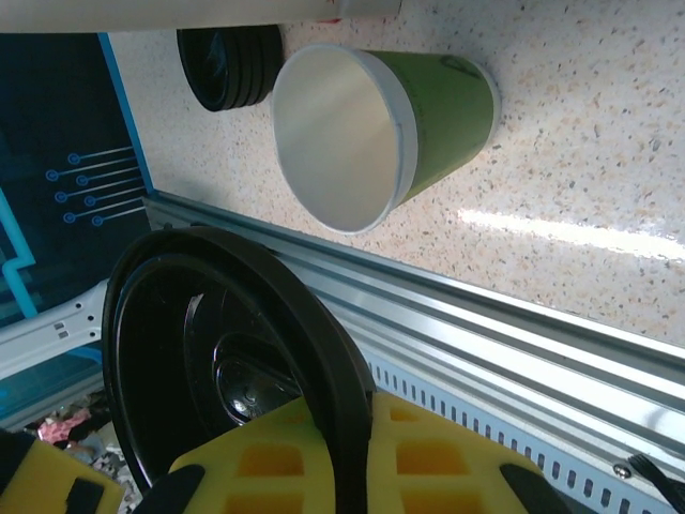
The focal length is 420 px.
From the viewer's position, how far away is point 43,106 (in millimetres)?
649

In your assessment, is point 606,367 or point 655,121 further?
point 606,367

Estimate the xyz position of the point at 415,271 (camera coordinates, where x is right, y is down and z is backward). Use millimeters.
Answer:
(59, 8, -345)

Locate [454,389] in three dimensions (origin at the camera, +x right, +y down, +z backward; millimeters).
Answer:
(94, 109, -358)

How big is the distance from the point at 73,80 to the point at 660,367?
2.722ft

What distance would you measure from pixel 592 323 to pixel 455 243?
3.93 inches

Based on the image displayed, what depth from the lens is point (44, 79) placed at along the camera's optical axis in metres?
0.64

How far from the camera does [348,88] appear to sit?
0.761 ft

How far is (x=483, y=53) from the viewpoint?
23.7 centimetres

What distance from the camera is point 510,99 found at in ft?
0.77

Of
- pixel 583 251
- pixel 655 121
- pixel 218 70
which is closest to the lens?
pixel 655 121

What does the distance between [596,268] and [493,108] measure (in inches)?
4.22

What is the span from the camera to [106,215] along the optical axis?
0.75m

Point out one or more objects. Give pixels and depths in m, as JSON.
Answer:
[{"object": "takeout coffee cup", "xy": [439, 106], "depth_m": 0.190}, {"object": "table", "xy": [599, 129], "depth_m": 0.209}]

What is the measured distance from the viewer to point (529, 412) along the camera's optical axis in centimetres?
30.8

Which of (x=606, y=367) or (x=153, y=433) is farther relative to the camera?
(x=606, y=367)

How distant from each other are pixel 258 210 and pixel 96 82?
0.44 meters

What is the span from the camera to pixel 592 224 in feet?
0.75
